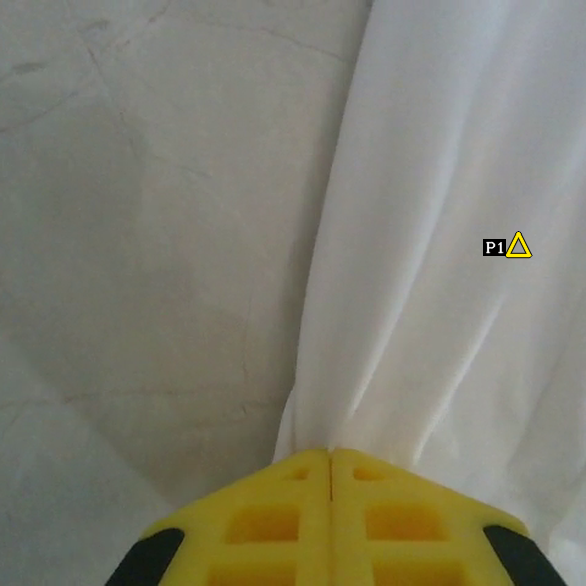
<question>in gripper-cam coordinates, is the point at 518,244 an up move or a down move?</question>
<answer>up</answer>
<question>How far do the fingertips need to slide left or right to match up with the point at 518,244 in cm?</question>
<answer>4.9 to the right</answer>
